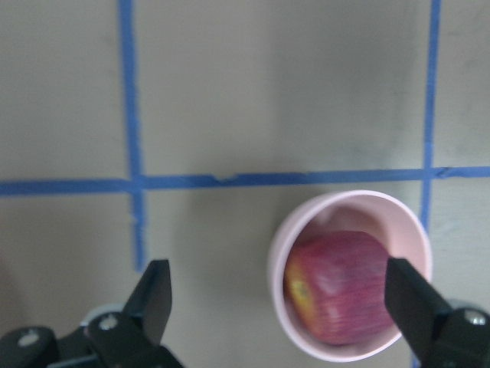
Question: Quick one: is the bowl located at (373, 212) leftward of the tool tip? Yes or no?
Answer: no

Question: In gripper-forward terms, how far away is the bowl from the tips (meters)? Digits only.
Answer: 0.125

